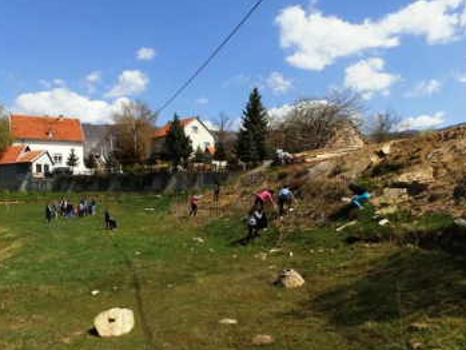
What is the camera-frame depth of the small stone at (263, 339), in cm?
748.4
